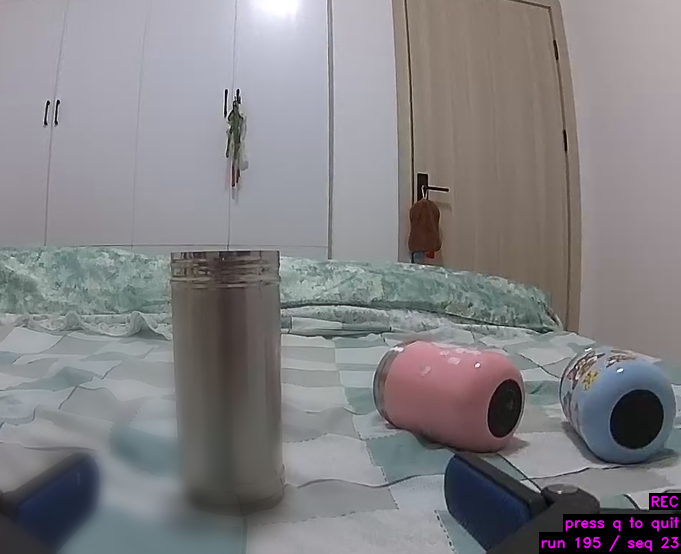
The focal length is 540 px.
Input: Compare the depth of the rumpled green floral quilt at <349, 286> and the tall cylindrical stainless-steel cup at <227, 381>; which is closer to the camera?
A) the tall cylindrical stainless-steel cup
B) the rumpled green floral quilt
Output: A
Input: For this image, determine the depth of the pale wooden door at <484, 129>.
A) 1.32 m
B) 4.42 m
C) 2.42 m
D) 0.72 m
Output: C
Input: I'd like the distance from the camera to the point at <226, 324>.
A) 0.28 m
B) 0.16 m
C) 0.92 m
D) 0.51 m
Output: A
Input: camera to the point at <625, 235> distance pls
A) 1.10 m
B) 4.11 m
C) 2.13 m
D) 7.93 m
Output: C
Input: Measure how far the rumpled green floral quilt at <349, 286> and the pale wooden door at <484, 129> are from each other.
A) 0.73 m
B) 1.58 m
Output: B
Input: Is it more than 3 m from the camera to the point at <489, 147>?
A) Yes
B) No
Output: B
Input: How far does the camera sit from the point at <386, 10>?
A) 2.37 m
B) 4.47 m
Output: A
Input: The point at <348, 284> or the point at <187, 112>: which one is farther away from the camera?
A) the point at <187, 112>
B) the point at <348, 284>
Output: A
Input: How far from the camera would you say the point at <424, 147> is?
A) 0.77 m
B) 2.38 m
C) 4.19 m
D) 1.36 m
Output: B
